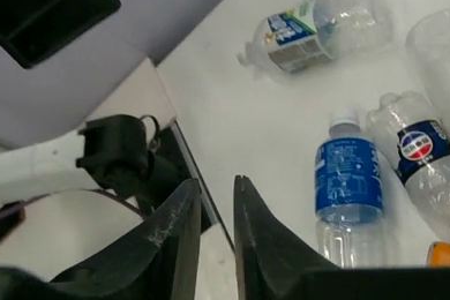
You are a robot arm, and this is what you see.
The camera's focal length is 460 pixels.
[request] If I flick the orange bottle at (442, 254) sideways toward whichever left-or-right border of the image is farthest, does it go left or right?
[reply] Left
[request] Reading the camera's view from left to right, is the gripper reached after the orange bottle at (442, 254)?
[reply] No
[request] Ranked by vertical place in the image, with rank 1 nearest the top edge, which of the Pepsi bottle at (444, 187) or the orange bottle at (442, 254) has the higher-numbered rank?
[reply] The orange bottle
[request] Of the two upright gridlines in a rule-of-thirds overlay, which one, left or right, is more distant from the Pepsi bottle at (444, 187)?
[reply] Left
